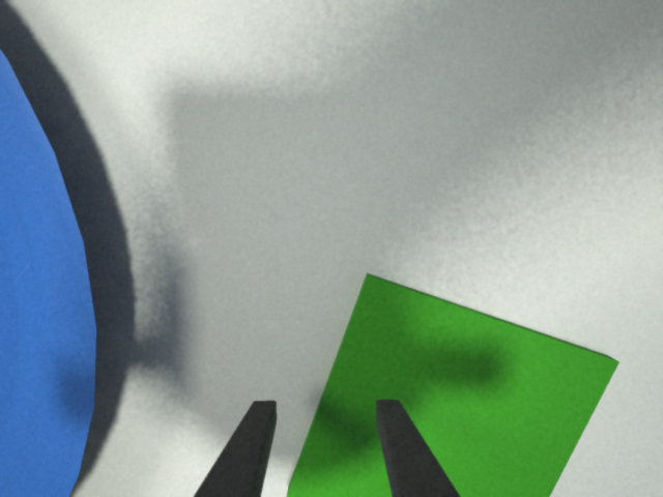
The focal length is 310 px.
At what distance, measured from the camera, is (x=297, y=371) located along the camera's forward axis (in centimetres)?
10.2

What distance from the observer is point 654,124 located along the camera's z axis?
88 mm

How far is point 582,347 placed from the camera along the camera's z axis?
0.316ft

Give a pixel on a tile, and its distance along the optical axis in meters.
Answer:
(456, 395), 0.097 meters

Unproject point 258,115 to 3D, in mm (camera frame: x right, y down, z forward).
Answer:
(-21, -39, 91)

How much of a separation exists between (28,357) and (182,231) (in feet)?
0.18

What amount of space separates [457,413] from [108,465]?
0.12 metres

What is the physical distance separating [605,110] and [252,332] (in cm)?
12.3

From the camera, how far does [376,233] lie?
0.311 ft

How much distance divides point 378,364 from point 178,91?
0.10 meters

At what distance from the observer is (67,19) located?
89mm

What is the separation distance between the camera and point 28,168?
0.08 m

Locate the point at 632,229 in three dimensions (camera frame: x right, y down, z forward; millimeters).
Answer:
(89, -6, 92)

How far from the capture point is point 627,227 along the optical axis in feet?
0.30

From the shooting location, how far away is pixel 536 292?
0.10m
